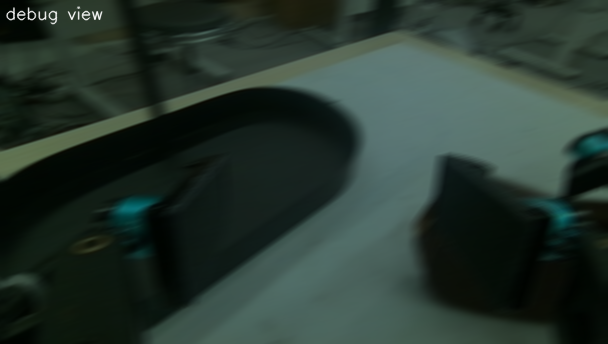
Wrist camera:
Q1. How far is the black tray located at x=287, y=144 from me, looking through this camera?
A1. 31.1 centimetres, roughly.

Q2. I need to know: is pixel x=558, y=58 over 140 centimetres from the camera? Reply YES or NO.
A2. YES

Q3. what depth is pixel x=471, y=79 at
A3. Maybe 45.8 centimetres.

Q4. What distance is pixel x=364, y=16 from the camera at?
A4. Depth: 262.4 centimetres.

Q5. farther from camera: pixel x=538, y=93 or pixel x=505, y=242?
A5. I'd go with pixel x=538, y=93.

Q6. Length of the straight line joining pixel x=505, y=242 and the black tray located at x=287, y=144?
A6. My estimate is 25.0 centimetres.

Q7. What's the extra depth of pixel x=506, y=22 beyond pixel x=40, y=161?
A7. Pixel x=506, y=22 is farther by 273.4 centimetres.

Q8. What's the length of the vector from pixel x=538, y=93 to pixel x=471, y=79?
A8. Approximately 9.2 centimetres.

